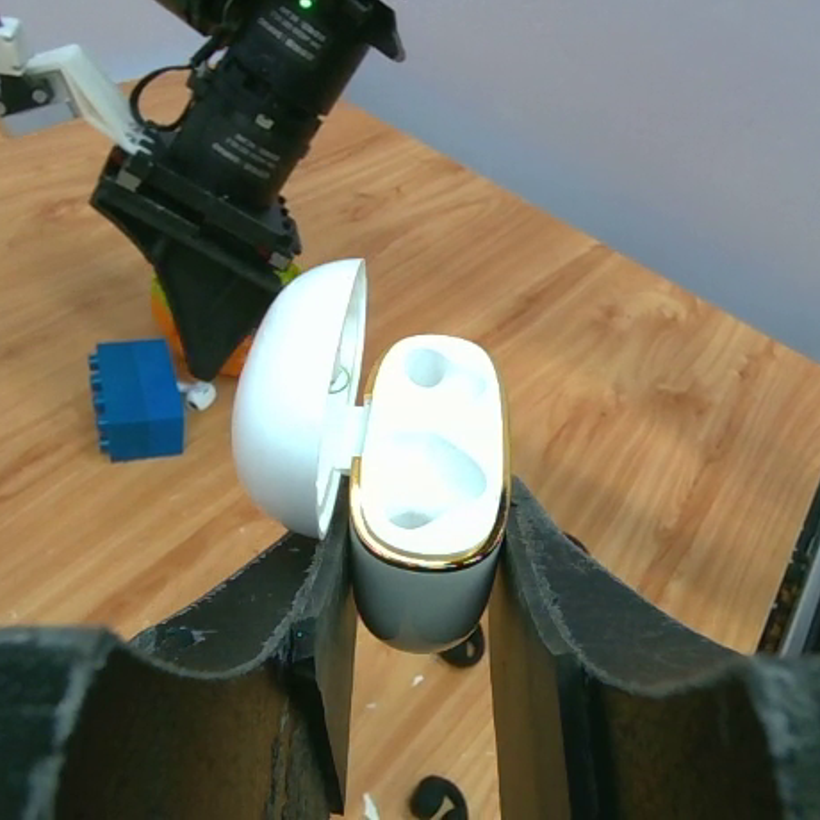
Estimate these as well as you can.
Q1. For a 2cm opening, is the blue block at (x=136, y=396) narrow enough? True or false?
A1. false

